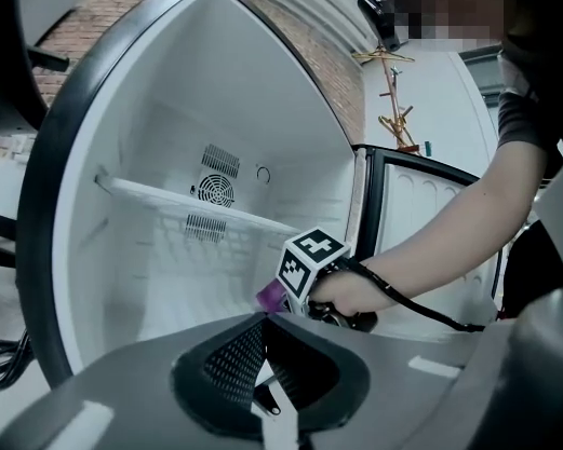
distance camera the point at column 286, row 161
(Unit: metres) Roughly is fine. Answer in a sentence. The estimated depth of the point at column 286, row 161 from the camera is 0.42m.
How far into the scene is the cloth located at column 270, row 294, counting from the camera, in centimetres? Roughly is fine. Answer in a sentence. Seen from the camera, the cloth located at column 270, row 294 lies at a depth of 34cm.
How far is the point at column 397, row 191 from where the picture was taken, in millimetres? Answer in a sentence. The estimated depth of the point at column 397, row 191 from the camera is 294mm.
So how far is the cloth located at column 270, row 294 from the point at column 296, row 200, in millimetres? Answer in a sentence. The direct distance between the cloth located at column 270, row 294 and the point at column 296, row 200 works out to 231mm.
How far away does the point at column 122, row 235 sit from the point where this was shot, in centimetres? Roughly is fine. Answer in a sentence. The point at column 122, row 235 lies at roughly 19cm from the camera.
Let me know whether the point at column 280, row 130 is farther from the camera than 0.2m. yep
